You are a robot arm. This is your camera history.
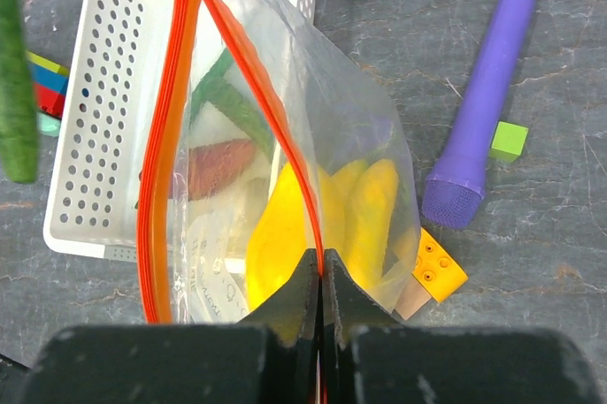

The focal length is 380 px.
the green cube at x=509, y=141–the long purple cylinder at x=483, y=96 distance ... 1.7 inches
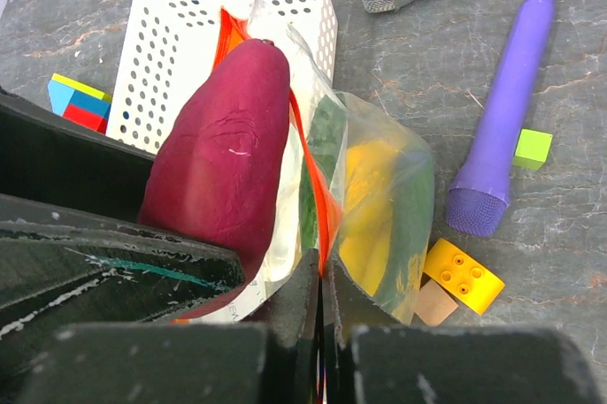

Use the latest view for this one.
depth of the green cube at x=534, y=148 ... 12.4 inches
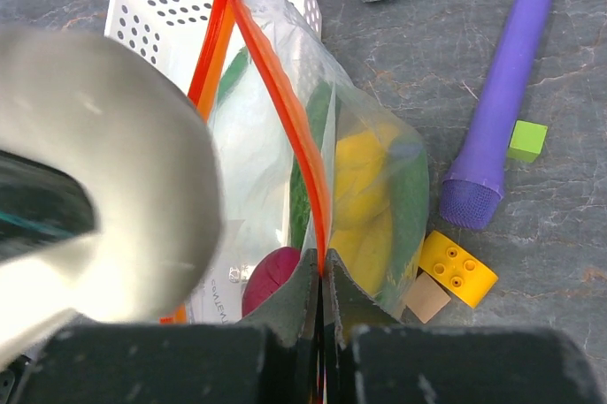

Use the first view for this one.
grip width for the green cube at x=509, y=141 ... 0.9 inches
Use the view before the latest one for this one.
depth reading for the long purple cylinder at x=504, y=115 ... 12.5 inches
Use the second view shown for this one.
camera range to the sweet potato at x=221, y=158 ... 4.7 inches
